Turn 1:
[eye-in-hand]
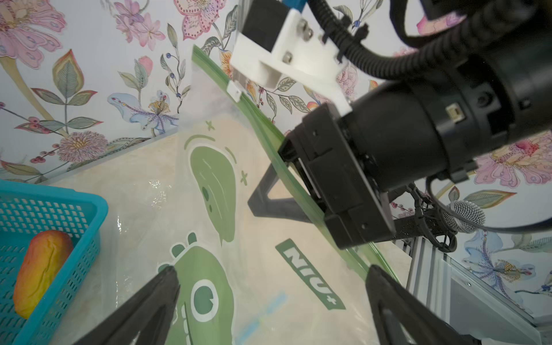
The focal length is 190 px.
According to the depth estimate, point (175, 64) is 51.0 cm from the camera.
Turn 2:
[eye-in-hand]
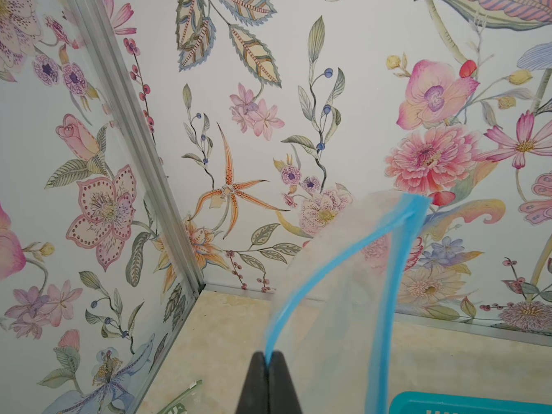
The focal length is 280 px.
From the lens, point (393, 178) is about 44.5 cm away.
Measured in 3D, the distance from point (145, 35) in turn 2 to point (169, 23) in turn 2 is 4.6 cm.
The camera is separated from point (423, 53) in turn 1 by 8.6 cm.
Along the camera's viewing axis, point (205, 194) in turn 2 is 56.1 cm out.
